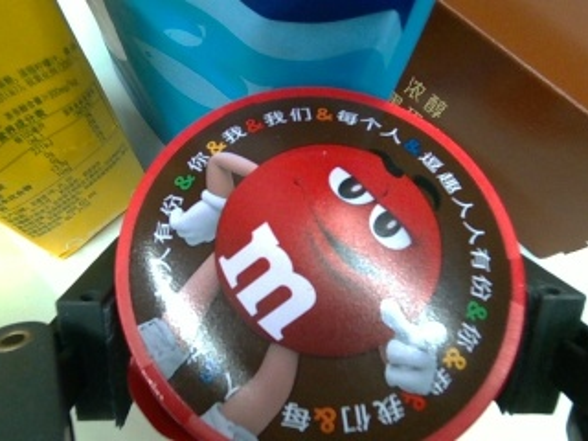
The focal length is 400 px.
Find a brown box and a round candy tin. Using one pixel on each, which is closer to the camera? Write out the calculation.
Brown box: at (530, 78), depth ≈ 10.3 cm
Round candy tin: at (318, 280), depth ≈ 6.6 cm
Compare the depths: 6.6 < 10.3
Closer: round candy tin
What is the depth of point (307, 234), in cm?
6.9
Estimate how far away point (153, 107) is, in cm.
13.3
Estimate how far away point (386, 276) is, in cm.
6.7
